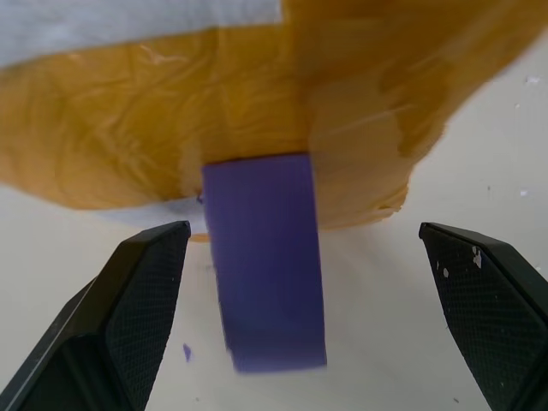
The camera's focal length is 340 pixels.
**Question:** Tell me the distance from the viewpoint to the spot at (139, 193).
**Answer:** 8.4 cm

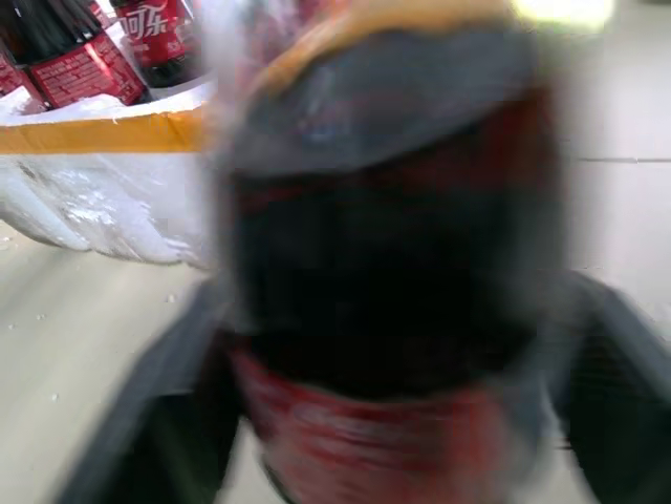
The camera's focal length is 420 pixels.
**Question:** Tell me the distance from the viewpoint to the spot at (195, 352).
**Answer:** 6.4 cm

